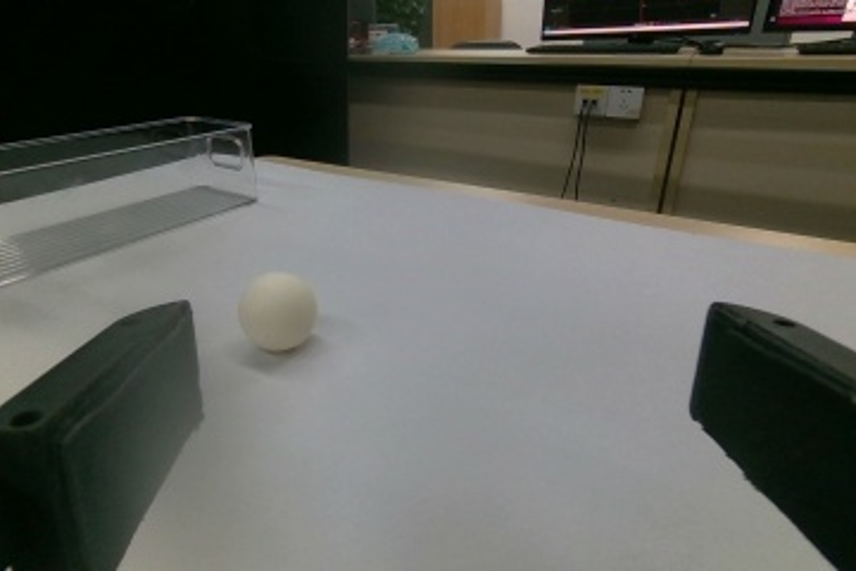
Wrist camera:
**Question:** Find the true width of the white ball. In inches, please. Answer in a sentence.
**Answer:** That'd be about 1.5 inches.

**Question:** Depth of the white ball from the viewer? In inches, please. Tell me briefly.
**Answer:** Roughly 9.8 inches from the viewpoint.

